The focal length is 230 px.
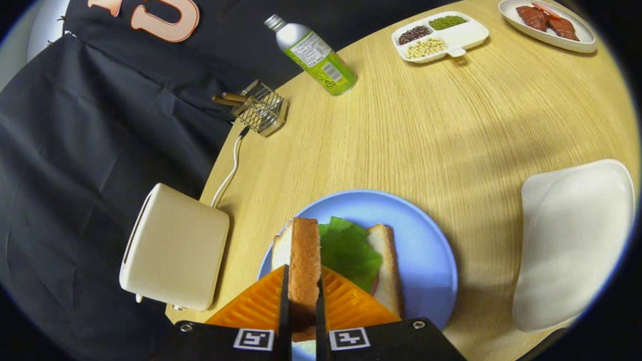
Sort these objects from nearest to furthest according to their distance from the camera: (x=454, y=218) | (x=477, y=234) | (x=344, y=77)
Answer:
(x=477, y=234) → (x=454, y=218) → (x=344, y=77)

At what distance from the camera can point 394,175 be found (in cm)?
23.2

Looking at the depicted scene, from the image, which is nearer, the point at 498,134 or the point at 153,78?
the point at 498,134

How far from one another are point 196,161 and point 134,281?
0.874 meters

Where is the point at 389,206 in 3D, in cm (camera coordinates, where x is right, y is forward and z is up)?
(5.9, 19.2, -2.5)

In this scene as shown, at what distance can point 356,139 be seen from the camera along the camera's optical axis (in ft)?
0.990

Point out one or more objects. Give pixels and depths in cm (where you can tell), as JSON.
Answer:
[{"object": "green-labelled bottle", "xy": [314, 55], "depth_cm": 30.9}, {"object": "small wire rack", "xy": [260, 108]}, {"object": "leafy greens", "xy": [348, 253], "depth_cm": 17.5}, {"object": "cream toaster", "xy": [176, 246], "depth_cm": 28.8}, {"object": "blue plate", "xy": [428, 250], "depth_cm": 15.6}, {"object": "wooden table", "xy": [447, 122], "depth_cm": 21.4}]

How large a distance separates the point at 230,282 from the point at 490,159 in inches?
15.10

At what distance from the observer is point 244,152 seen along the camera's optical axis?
561 mm

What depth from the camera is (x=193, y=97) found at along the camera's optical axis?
35.21 inches

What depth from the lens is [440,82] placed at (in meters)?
0.242

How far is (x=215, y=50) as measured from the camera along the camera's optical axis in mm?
645

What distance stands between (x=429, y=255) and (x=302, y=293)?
4.07 inches

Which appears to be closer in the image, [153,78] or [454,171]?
[454,171]

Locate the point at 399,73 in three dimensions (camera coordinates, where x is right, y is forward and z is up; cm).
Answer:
(12.3, 30.7, 18.4)

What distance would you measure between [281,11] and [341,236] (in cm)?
65.3

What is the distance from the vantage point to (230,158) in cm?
61.0

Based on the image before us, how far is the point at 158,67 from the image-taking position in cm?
73.3
